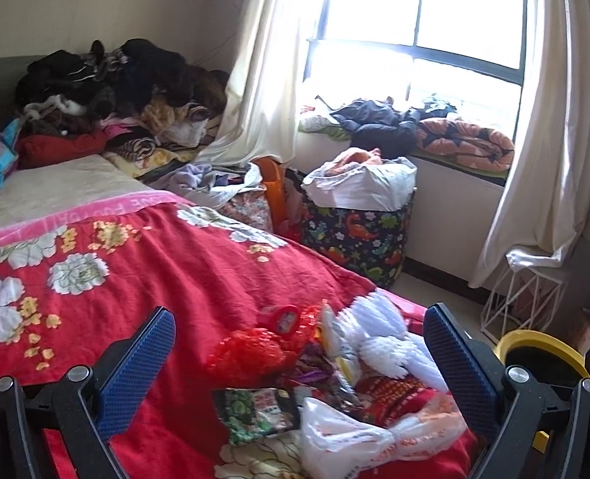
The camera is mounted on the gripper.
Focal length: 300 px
<question>how far away is the knotted white plastic bag at (365, 438) from the camera in this shot</question>
<answer>approximately 19.2 centimetres</answer>
<question>What's the camera depth reading for the green snack wrapper at (261, 413)?</question>
<answer>approximately 22.4 centimetres</answer>
<question>What's the camera depth reading for the dinosaur-print basket at (355, 231)?</question>
<answer>approximately 124.5 centimetres</answer>
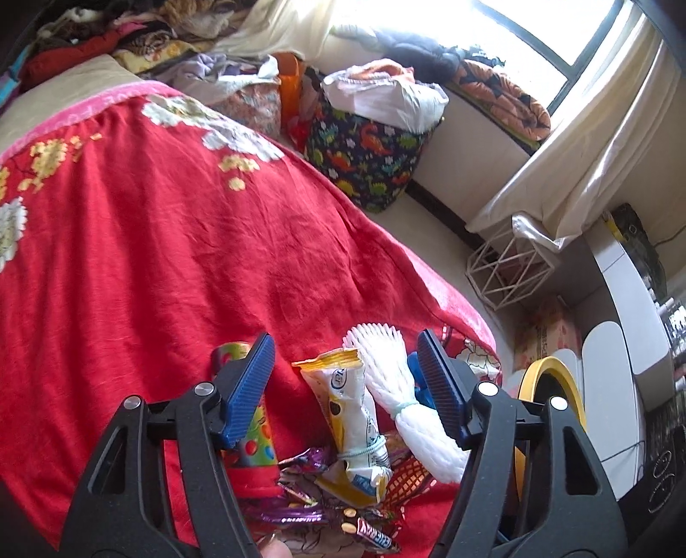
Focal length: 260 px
<question>how far away is the red candy tube at (255, 434) from the camera in this shot</question>
<answer>approximately 10.9 centimetres</answer>
<question>What's the camera depth reading for the red blanket at (150, 258)?</question>
<answer>approximately 15.9 centimetres</answer>
<question>What's the camera depth reading for the spot at pixel (480, 304)?</question>
<answer>approximately 115.0 centimetres</answer>
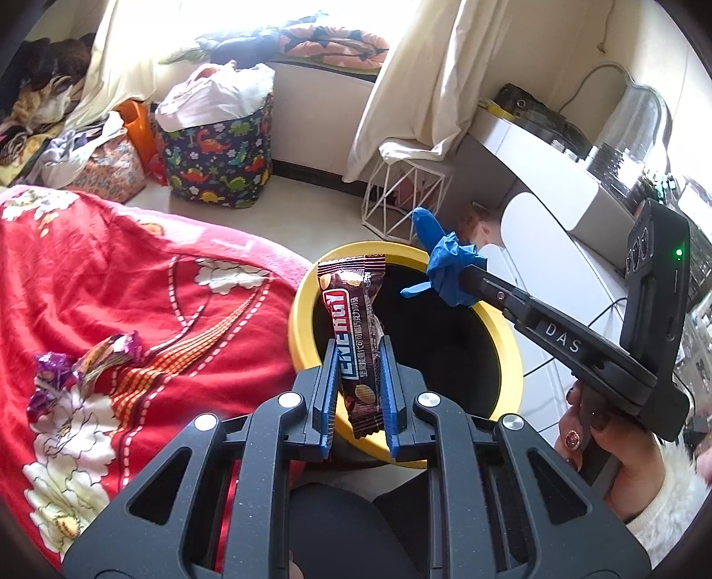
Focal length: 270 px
<question>how far away is the red floral blanket at (134, 276) from the camera in this shot</question>
<answer>approximately 21.6 centimetres</answer>
<question>What's the camera depth reading for the dinosaur-print laundry bag at (218, 147)?</question>
<answer>approximately 85.2 centimetres</answer>
<question>What's the camera depth reading for the brown snack-bar wrapper at (356, 330)?</question>
<answer>approximately 10.9 centimetres</answer>
